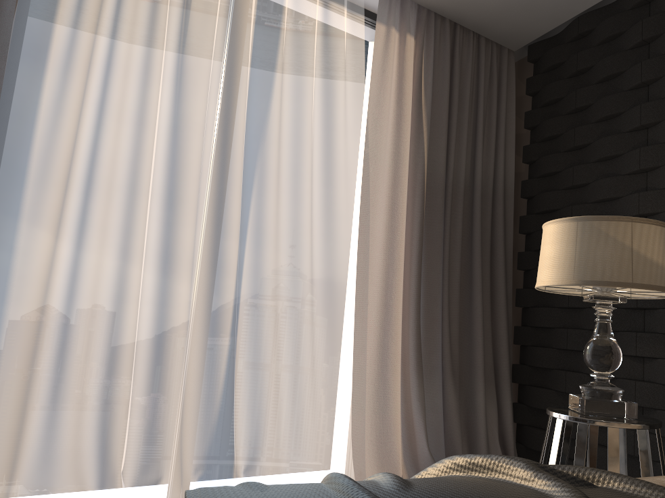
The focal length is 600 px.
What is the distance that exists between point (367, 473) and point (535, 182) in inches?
67.3

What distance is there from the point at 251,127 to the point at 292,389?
45.0 inches

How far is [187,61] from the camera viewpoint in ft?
7.89

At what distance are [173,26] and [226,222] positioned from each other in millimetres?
825

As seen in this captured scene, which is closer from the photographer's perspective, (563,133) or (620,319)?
(620,319)

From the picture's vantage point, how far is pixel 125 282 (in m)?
2.24

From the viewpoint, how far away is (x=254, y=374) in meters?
2.52

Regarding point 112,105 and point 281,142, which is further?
point 281,142

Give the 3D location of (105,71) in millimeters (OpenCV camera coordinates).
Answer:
(-837, -659, 2305)

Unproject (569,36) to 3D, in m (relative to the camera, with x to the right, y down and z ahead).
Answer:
(1.24, -1.12, 2.99)

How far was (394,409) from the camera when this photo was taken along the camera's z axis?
8.88ft

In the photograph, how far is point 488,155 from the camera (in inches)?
127

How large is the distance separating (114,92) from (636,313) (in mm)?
2250

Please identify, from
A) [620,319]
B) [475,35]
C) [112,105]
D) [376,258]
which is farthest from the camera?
[475,35]

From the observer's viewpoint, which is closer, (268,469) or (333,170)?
(268,469)

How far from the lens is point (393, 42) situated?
2920 millimetres

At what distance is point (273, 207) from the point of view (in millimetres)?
2568

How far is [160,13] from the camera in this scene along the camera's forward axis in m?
2.35

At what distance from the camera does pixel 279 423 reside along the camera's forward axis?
101 inches

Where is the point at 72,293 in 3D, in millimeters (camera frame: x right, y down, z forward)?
(-899, 155, 2188)

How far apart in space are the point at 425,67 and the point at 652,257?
1.68m

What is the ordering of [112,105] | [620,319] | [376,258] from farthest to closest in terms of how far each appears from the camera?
[376,258]
[620,319]
[112,105]

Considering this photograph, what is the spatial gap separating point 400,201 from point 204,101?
100cm
